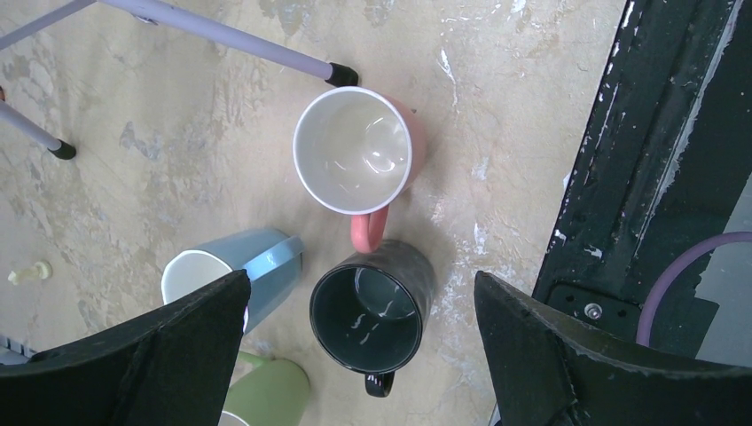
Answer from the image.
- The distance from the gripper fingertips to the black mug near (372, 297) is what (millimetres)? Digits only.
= 228
